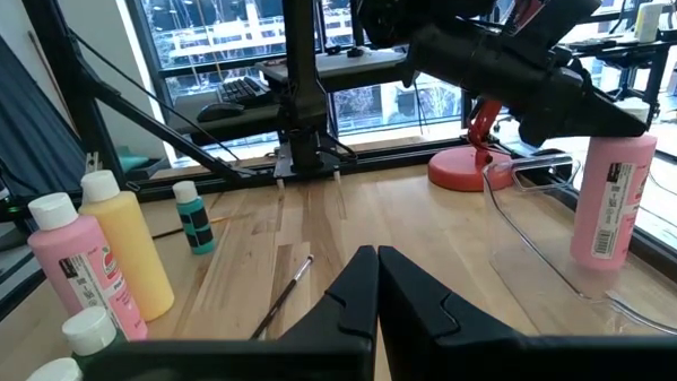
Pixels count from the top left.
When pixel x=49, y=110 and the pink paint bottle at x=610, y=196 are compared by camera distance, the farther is pixel x=49, y=110.
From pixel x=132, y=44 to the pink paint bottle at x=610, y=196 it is 362.6 cm.
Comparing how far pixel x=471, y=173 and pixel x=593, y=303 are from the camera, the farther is pixel x=471, y=173.
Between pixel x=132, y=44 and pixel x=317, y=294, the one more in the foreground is pixel x=317, y=294.
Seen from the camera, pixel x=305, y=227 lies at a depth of 53.8 cm.
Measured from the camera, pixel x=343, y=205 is 59.4 cm away.
